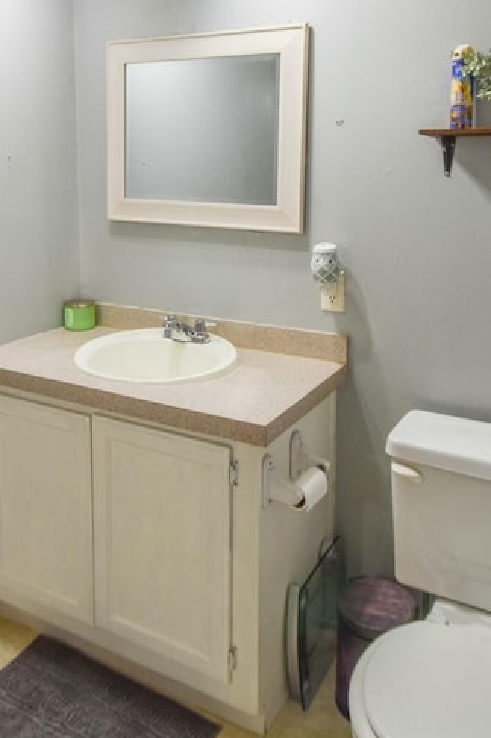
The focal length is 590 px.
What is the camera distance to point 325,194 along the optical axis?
173cm

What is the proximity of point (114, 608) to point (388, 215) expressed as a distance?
1336mm

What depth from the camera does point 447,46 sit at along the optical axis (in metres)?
1.47

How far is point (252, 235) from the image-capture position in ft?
6.12

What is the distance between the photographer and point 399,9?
149 centimetres

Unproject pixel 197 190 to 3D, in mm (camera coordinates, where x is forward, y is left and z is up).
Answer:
(1897, 161, 611)

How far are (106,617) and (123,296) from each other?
1015mm

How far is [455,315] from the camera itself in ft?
5.41

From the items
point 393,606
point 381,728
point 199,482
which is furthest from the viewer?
point 393,606

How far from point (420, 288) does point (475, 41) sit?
69cm

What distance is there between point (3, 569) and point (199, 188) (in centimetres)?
133

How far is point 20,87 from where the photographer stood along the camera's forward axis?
1813mm

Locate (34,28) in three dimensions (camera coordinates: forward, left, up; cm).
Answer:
(181, 72, 116)

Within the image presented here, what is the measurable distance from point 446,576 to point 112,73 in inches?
72.7

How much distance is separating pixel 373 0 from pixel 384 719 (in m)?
1.71

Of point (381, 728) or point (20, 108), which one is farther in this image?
point (20, 108)

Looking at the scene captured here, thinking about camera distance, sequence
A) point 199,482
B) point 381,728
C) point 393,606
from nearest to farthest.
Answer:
point 381,728, point 199,482, point 393,606

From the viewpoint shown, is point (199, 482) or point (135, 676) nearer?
point (199, 482)

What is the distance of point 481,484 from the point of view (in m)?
1.46

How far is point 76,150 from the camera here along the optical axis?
2.10 meters

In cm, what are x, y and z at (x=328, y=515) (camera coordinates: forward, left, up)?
(193, -25, -42)

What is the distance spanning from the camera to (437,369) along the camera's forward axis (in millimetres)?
1711

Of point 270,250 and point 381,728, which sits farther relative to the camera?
point 270,250
